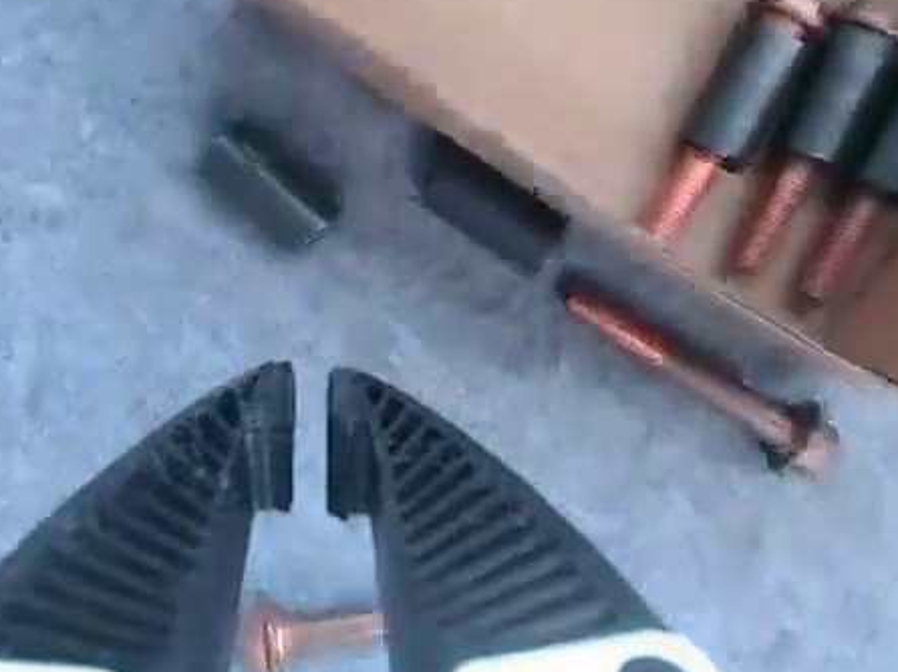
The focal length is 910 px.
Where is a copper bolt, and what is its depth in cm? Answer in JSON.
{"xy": [792, 433], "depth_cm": 23.0}
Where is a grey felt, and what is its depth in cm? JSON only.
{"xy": [5, 278], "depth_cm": 24.6}
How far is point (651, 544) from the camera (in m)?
0.24
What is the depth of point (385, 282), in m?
0.24
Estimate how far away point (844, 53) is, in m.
0.22
